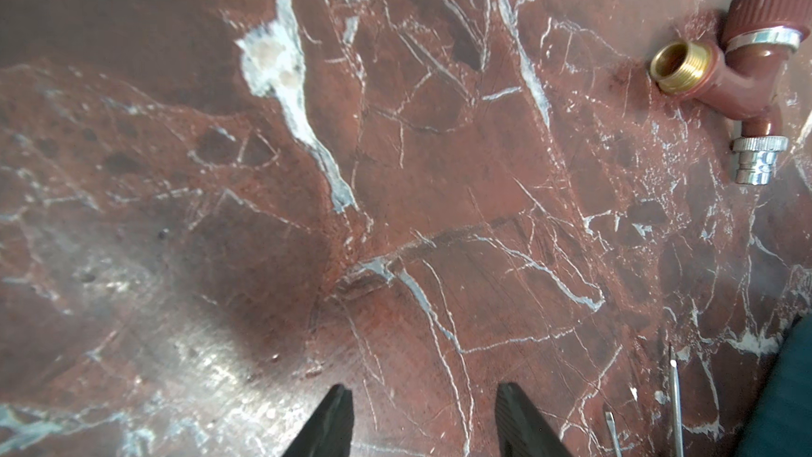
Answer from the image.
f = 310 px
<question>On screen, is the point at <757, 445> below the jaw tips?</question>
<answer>Yes.</answer>
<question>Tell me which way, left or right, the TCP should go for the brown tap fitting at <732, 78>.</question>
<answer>I'm going with right.</answer>
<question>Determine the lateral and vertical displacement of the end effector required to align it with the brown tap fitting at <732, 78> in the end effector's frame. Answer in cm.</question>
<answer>You'd move 16.8 centimeters to the right and 7.6 centimeters up.</answer>
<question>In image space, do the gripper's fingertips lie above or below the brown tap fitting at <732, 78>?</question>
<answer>In the picture, the gripper's fingertips are below the brown tap fitting at <732, 78>.</answer>
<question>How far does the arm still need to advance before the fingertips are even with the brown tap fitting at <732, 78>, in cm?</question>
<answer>Approx. 12.1 centimeters.</answer>
